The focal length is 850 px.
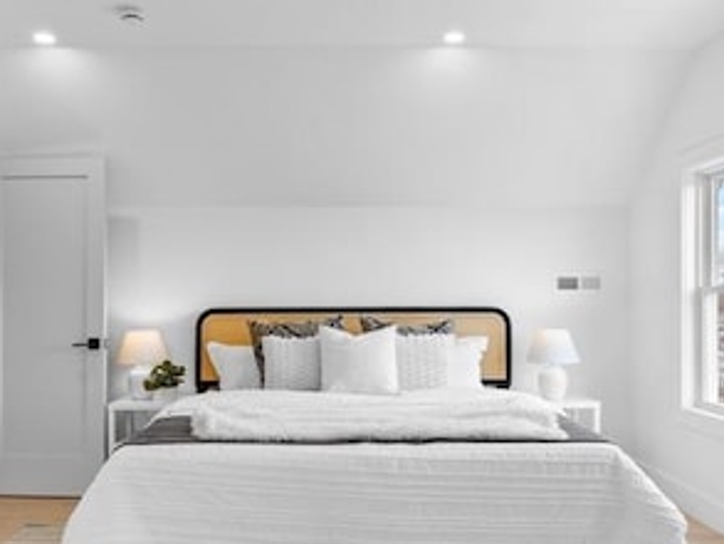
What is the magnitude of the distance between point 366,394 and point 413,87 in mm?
1813

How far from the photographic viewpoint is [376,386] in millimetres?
4850

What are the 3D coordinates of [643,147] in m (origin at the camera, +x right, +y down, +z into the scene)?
(1.76, -0.77, 5.40)

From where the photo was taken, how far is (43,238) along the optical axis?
5.27 metres

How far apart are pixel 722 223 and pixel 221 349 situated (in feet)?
9.95

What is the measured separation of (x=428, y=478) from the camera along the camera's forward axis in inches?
124

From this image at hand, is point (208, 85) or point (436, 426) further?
point (208, 85)

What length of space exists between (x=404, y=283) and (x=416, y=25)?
1.86 m

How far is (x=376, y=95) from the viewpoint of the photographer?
5.08 metres

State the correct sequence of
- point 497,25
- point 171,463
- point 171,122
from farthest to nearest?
point 171,122 → point 497,25 → point 171,463

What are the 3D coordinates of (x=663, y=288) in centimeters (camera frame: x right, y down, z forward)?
(183, 11, 517)

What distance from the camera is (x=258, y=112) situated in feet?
16.9

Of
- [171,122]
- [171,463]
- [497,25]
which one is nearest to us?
[171,463]

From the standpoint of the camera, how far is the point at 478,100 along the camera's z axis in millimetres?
5122

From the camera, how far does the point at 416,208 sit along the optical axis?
5712 mm

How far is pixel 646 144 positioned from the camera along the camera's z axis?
212 inches

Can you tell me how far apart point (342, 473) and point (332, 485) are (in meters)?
0.06

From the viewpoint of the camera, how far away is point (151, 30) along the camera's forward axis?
4413mm

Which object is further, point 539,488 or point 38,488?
point 38,488

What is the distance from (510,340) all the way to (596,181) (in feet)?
3.86

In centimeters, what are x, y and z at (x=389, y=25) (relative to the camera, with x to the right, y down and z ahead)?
(14, -123, 436)

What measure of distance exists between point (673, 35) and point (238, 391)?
10.1 feet

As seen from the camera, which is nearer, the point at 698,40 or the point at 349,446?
the point at 349,446
